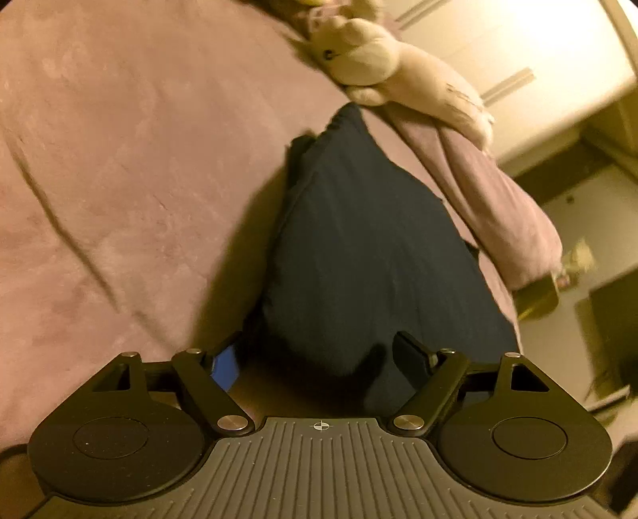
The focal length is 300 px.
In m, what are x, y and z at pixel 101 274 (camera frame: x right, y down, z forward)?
(-0.112, 0.005, 0.124)

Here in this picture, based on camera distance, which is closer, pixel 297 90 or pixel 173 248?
pixel 173 248

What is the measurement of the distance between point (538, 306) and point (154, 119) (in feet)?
8.588

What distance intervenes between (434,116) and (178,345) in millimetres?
722

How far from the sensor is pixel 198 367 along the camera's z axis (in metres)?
0.085

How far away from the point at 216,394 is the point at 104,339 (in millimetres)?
92

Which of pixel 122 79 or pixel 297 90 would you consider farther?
pixel 297 90

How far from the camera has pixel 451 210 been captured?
68.0 cm

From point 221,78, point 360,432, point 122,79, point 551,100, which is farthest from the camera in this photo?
point 551,100

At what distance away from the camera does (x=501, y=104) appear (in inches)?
64.63

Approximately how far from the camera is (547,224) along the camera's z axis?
737 millimetres

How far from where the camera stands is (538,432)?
47mm

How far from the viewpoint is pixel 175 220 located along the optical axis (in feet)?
0.539

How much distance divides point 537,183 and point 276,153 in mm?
3858

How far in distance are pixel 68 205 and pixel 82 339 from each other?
0.235ft

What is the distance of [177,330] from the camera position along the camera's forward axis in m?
0.142

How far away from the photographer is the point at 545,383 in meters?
0.064

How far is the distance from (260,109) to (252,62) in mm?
111

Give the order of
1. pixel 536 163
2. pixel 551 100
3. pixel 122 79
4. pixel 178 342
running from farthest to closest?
pixel 536 163, pixel 551 100, pixel 122 79, pixel 178 342

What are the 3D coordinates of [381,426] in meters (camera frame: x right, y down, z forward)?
(0.014, 0.038, 0.061)

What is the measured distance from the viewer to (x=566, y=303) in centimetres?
174.6

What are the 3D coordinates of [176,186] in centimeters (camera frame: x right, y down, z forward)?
(-9.3, -5.0, 17.4)

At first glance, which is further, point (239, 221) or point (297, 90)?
point (297, 90)
